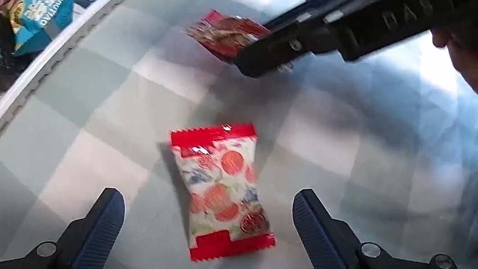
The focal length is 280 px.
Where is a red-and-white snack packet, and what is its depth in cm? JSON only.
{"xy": [221, 193], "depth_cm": 13.7}
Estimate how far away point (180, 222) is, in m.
0.141
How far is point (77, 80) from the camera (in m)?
0.180
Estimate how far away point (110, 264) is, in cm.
12.8
